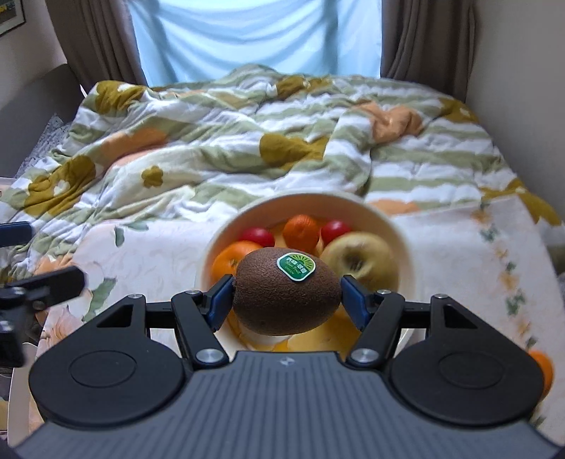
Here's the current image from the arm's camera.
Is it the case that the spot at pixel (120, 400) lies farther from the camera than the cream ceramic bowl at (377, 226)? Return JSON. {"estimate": false}
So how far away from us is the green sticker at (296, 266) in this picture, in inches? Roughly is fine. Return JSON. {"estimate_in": 5}
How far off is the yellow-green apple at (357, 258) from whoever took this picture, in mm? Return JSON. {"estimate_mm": 186}
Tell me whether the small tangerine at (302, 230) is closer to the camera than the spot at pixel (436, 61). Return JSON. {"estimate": true}
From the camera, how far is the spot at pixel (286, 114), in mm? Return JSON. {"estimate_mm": 829}
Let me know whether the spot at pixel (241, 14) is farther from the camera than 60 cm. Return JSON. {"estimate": true}
